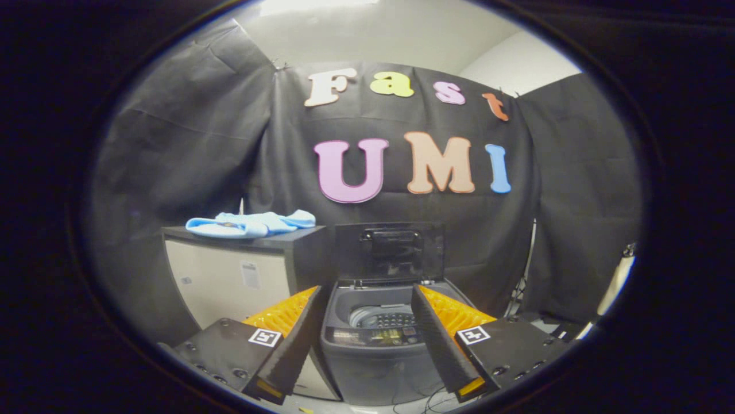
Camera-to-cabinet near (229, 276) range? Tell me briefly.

Somewhere near 10.3 in.

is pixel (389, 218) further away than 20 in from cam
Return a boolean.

True

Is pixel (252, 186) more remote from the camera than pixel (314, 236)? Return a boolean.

True

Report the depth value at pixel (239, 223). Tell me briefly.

Approximately 10.5 in.

